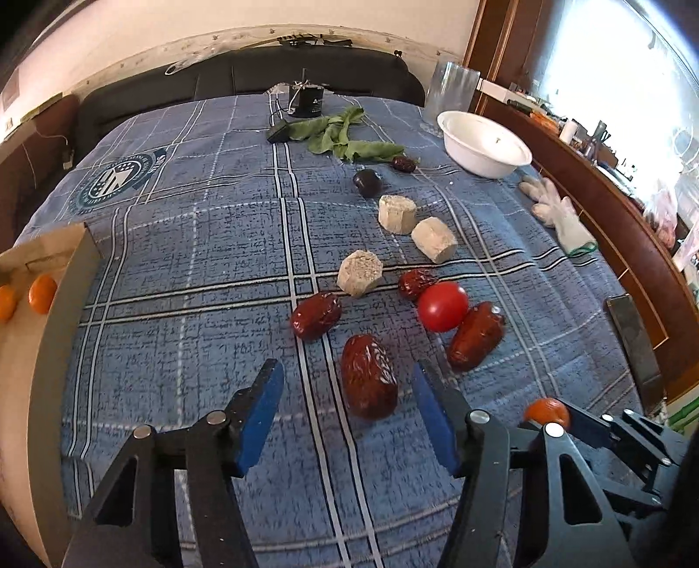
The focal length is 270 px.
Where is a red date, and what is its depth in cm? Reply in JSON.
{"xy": [370, 383], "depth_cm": 11.6}
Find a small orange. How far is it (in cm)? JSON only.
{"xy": [545, 411], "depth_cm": 11.4}
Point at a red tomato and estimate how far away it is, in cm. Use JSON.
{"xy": [442, 304], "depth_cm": 14.6}
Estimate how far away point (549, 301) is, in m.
0.190
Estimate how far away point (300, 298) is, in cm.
16.4
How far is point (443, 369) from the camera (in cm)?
14.7
